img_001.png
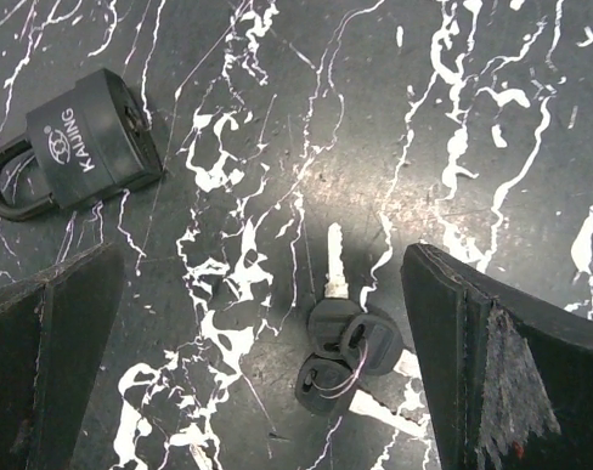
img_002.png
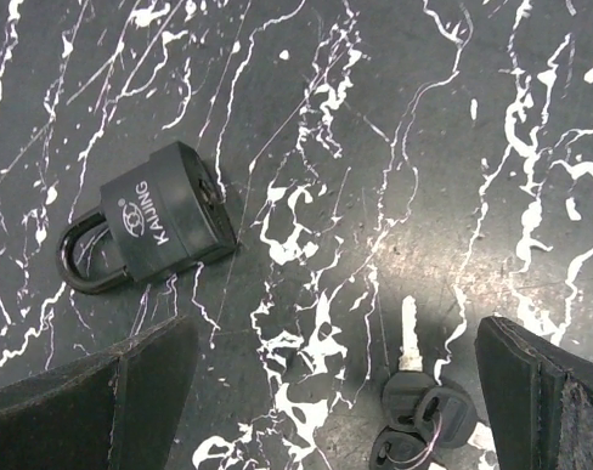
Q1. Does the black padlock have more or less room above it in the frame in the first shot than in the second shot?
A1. Less

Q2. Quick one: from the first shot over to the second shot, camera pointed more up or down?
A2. Up

